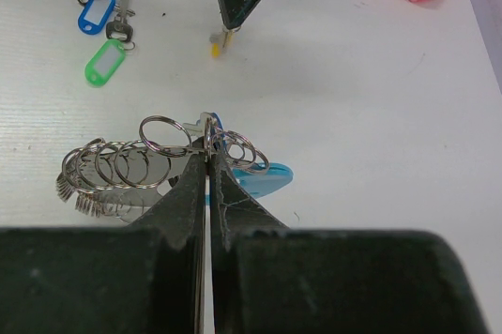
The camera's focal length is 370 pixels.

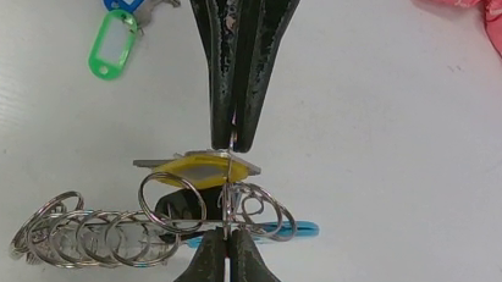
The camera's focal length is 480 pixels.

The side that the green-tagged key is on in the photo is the left.
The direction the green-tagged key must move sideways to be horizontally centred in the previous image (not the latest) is right.
